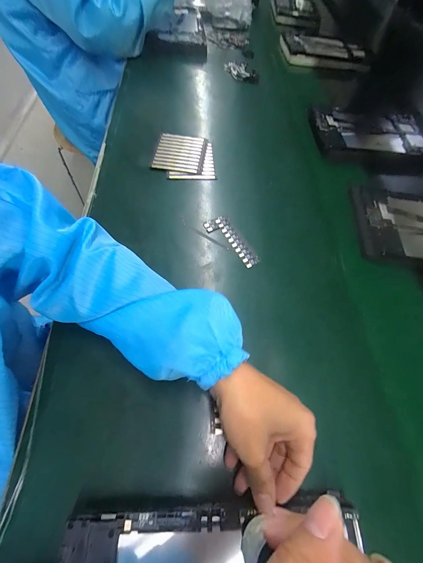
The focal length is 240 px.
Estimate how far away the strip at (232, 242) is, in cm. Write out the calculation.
Opposite edges: (210, 219), (259, 262)
Physical span ≈ 9.7 cm
Span in the image = sqrt((259 - 210)^2 + (262 - 219)^2) = 65 px
Distance = focal length * physical span / span in the image = 240 * 9.7 / 65 = 35.8 cm
